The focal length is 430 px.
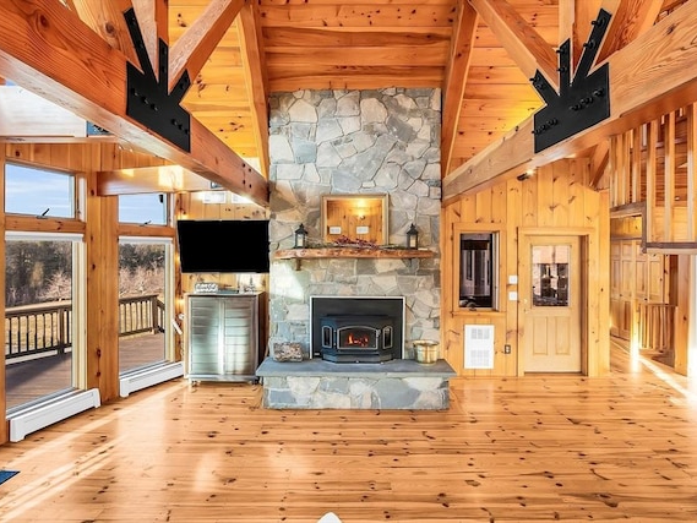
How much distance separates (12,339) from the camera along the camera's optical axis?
5852 millimetres

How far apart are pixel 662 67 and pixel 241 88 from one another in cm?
457

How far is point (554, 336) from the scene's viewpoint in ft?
20.1

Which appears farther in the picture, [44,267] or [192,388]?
[192,388]

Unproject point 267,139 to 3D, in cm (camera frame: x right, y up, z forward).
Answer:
(-96, 145, 517)

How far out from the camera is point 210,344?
5.74 m

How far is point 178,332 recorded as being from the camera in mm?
6268

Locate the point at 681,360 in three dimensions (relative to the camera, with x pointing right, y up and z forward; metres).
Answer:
(4.78, -1.42, 6.10)

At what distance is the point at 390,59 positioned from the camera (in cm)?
480

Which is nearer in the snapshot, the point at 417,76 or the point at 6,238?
the point at 6,238

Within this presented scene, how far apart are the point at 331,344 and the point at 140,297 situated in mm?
3488

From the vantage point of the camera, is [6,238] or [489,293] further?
[489,293]

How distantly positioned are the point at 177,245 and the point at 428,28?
4313 millimetres

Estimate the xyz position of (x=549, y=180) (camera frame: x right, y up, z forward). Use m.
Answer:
(2.82, 1.13, 6.03)

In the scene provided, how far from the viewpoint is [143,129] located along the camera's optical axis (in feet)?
6.58

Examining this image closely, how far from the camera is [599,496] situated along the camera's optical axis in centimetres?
299

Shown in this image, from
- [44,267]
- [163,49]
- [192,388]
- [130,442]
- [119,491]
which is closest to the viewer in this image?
[163,49]

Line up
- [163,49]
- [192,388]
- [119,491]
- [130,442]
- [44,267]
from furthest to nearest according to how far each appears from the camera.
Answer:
[192,388] > [44,267] > [130,442] > [119,491] > [163,49]

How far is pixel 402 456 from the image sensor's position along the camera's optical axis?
141 inches

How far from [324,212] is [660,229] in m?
5.25

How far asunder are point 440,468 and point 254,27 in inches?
170

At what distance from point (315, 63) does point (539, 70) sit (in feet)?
10.2

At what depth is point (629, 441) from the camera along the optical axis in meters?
3.86
